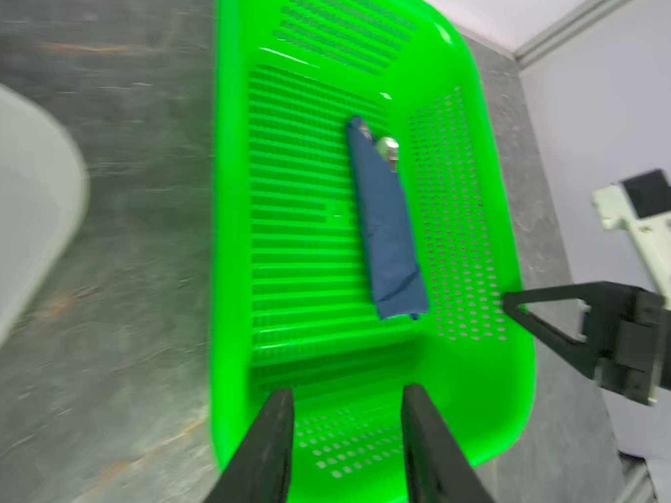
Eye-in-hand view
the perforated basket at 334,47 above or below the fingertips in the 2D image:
above
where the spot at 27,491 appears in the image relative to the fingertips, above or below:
below
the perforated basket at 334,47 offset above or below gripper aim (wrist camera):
7.9 cm up
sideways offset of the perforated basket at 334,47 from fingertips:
0.3 cm left
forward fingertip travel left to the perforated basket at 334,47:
31.5 cm
